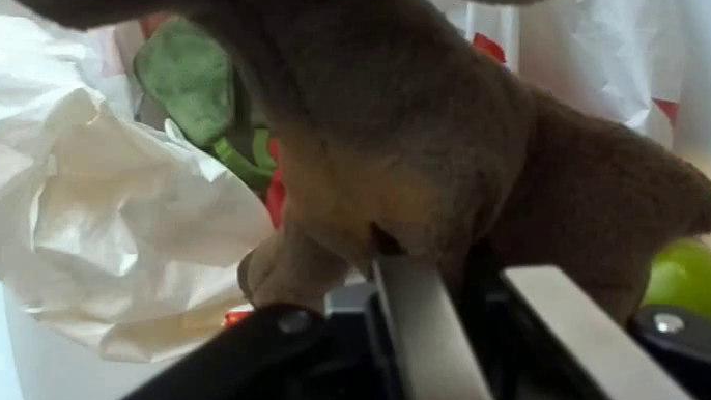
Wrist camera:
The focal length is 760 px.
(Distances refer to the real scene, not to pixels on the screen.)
The Euclidean distance from pixel 153,89 to pixel 203,393 measures 34.7 centimeters.
In camera coordinates, pixel 689,279 has a depth of 37.5 centimeters.
Along the camera's viewing axis, pixel 203,393 is 9.9 centimeters out.
The distance separating pixel 699,320 and pixel 237,149 is roughly 31.9 centimeters.
The estimated distance from pixel 689,279 to pixel 146,353 is 28.4 centimeters.
Pixel 146,353 lies at roughly 42.6 centimeters from the camera.
In this photo, of pixel 699,320 and pixel 164,58, the one closer to the camera is pixel 699,320.
Pixel 153,89 lies at roughly 42.1 centimeters from the camera.
